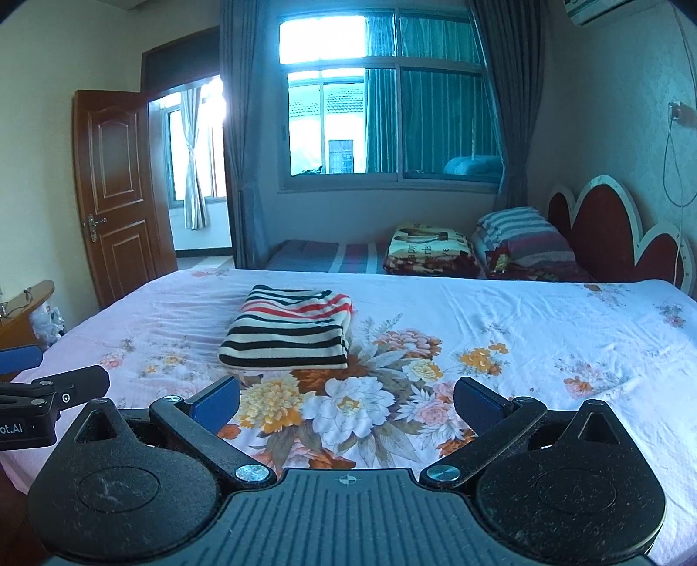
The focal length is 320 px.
### Now determine: the point at (268, 56) or the point at (176, 341), which is farther from the camera?
point at (268, 56)

### Does the point at (553, 258) or the point at (489, 362) sit farther from the camera?
point at (553, 258)

### Who's farther from the camera here, the point at (138, 257) or the point at (331, 27)?
point at (138, 257)

